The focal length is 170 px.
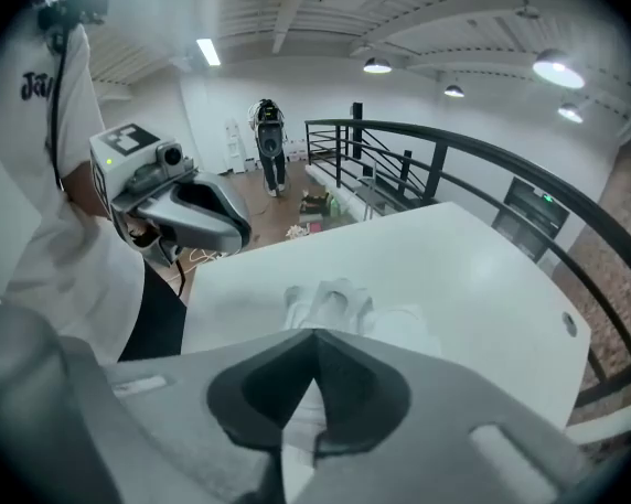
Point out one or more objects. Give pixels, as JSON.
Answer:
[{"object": "wipe", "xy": [330, 303]}]

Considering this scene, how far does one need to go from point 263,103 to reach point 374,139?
2.700 metres

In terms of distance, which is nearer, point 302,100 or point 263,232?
point 263,232

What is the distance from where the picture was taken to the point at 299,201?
230.8cm

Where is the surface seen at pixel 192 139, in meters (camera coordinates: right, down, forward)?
(-2.869, -2.590, 2.876)

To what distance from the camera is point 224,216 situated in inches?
5.24

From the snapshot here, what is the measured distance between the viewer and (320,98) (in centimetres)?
306.6

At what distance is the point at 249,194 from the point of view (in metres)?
2.583

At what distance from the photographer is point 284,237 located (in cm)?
173.8

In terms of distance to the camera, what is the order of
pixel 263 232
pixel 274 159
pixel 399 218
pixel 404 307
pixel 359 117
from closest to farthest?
1. pixel 404 307
2. pixel 399 218
3. pixel 263 232
4. pixel 274 159
5. pixel 359 117

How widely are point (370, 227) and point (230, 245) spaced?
1.094 feet

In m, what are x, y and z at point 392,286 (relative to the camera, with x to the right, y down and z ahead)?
(0.134, 0.061, 0.274)

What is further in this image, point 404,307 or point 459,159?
point 459,159

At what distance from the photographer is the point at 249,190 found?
2.715 meters

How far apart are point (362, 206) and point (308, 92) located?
346.5cm

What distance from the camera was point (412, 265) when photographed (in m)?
0.302

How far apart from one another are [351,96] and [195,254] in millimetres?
4702

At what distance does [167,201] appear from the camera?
120mm
